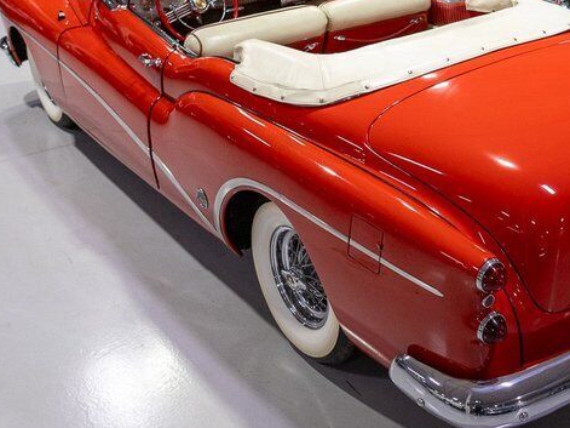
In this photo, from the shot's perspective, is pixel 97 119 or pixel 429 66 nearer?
pixel 429 66

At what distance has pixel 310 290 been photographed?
2.73 meters

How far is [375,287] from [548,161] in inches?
22.9

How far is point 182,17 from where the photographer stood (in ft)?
11.3

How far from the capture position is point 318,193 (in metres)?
2.24

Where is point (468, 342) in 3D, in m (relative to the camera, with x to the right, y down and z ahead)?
(0.46, 0.32, 1.94)

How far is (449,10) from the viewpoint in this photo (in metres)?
3.31

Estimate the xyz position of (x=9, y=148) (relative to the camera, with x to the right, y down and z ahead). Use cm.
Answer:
(-149, -37, 457)

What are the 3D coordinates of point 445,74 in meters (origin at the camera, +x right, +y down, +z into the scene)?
(0.53, -0.46, 2.51)

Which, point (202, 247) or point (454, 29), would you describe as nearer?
point (454, 29)

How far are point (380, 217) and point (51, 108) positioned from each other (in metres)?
3.12

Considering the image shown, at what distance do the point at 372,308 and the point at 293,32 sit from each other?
4.46 feet

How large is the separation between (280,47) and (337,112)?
0.37 meters

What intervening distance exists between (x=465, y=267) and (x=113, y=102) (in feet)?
6.65

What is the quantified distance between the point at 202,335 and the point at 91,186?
1.40 metres

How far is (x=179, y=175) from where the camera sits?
303 centimetres

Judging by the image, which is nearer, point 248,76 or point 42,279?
point 248,76

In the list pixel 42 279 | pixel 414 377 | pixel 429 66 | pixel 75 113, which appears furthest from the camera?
pixel 75 113

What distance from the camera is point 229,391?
8.89 ft

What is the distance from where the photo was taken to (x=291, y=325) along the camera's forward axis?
9.19 ft

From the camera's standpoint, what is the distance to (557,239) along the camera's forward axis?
1.96 metres

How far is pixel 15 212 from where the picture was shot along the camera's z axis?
392 cm

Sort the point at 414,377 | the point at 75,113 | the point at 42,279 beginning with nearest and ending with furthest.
the point at 414,377
the point at 42,279
the point at 75,113
